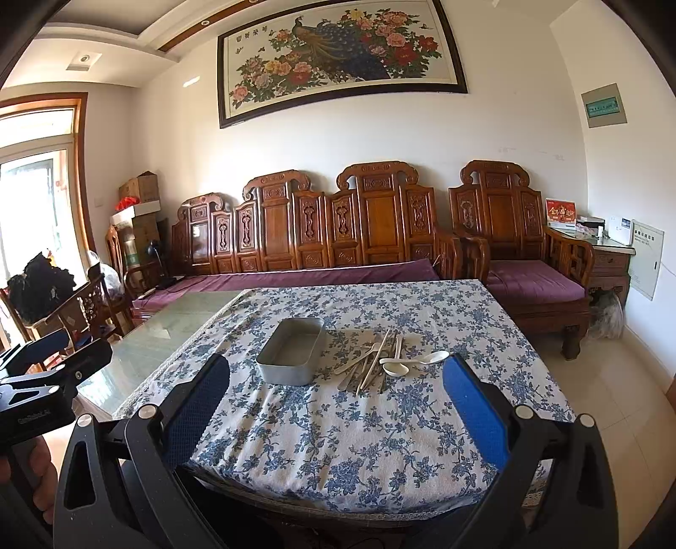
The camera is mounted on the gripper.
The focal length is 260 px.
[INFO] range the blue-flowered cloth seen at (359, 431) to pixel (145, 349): 0.749 m
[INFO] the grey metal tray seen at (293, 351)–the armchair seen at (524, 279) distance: 1.154 m
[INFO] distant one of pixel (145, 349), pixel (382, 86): pixel (382, 86)
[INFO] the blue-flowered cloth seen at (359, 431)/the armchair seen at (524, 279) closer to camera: the blue-flowered cloth
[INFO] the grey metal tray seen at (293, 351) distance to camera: 0.641 m
